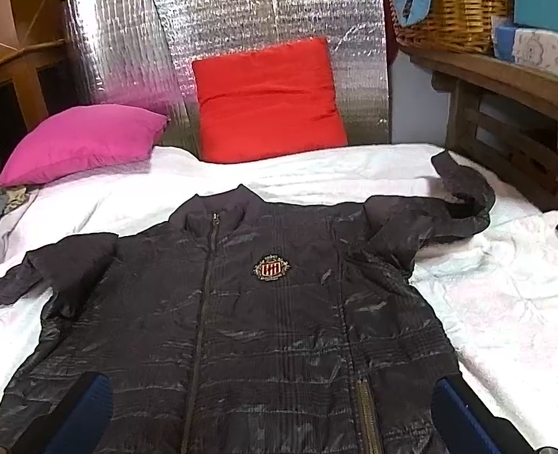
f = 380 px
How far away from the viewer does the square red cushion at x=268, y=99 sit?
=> 102.3 centimetres or so.
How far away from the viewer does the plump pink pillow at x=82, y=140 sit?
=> 76.2 centimetres or so.
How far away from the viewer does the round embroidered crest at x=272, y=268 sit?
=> 50.7 centimetres or so.
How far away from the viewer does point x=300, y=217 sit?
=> 60.7 centimetres or so.
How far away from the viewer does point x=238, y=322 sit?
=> 42.4 centimetres or so.
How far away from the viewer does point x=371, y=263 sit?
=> 44.0 centimetres or so.
